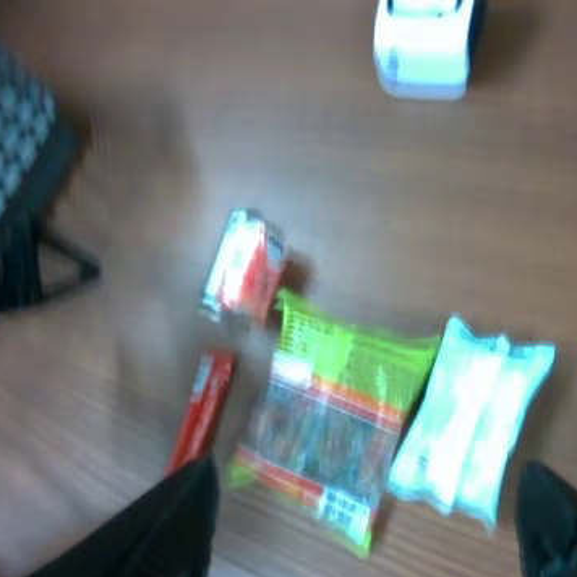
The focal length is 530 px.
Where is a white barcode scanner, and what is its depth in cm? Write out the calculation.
Pixel: (427, 29)
Edge pixels: (375, 50), (474, 50)
Span in the image = 474 − 375 = 99 px
True span ≈ 9.2 cm
Depth = focal length × true span / span in the image = 530 × 9.2 / 99 = 49.3 cm
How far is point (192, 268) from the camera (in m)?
0.524
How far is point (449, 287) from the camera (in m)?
0.433
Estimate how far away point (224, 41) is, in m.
0.622
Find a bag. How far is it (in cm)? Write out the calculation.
Pixel: (347, 370)
Edge pixels: (301, 505), (356, 328)
Span in the image = √((356 − 301)² + (505 − 328)²) = 185 px
True span ≈ 14.4 cm
Depth = focal length × true span / span in the image = 530 × 14.4 / 185 = 41.3 cm
